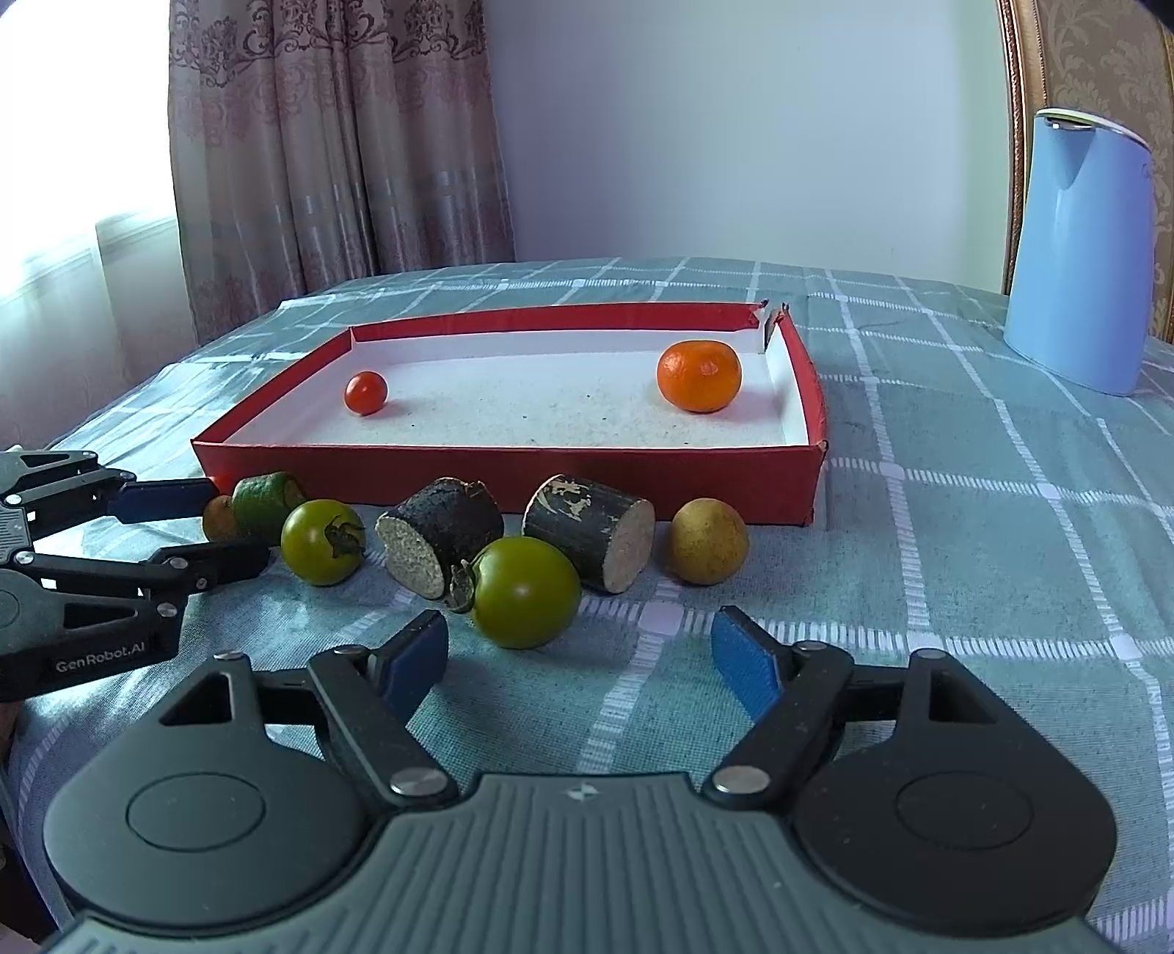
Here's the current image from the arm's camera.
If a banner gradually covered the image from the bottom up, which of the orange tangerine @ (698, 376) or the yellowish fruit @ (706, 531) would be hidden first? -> the yellowish fruit
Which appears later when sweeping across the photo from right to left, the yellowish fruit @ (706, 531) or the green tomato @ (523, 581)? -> the green tomato
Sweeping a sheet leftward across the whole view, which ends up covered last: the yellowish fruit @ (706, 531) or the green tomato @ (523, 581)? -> the green tomato
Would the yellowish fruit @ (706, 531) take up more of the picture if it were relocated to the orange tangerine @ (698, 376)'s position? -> no
